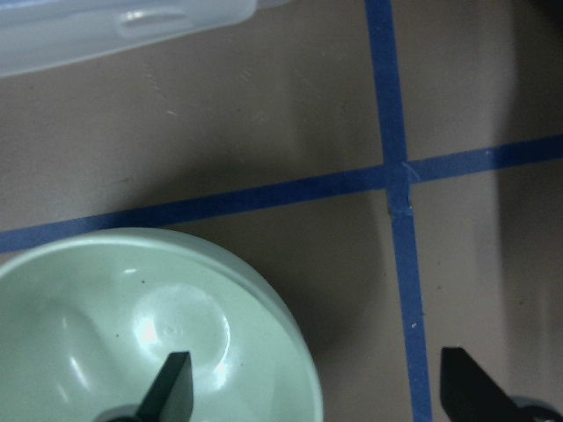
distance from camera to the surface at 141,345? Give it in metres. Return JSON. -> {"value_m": 0.195}
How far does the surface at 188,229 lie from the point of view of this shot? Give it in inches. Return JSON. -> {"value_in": 7.2}
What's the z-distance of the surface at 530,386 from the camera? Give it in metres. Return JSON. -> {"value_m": 0.202}
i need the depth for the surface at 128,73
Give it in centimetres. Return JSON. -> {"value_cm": 16.6}
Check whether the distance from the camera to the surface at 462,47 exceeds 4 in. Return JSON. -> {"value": true}
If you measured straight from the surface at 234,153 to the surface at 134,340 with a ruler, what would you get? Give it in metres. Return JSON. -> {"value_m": 0.102}
